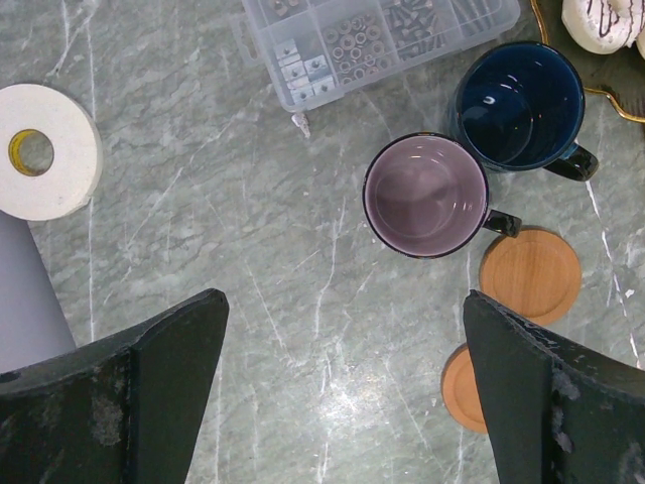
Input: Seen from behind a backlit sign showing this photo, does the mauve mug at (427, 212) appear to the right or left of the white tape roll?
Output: Left.
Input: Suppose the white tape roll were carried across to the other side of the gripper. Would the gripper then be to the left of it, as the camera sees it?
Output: Yes.
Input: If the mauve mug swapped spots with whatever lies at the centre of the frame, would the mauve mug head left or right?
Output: Left.
